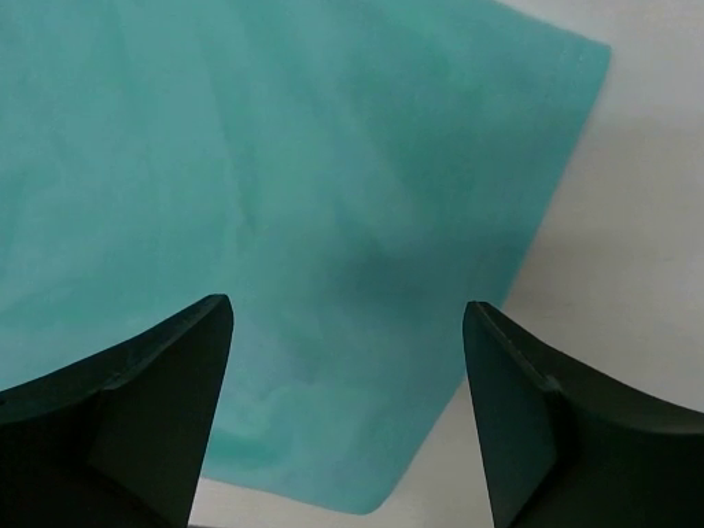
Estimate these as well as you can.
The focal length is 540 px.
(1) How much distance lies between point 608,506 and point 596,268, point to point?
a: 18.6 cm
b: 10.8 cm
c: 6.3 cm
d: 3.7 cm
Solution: a: 18.6 cm
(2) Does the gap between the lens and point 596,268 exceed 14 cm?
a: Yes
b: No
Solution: a: Yes
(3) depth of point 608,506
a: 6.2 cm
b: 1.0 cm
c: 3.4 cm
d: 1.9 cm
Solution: a: 6.2 cm
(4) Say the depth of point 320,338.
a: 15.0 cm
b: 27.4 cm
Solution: b: 27.4 cm
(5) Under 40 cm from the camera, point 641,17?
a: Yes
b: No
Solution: a: Yes
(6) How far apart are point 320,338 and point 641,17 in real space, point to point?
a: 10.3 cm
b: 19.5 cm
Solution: b: 19.5 cm
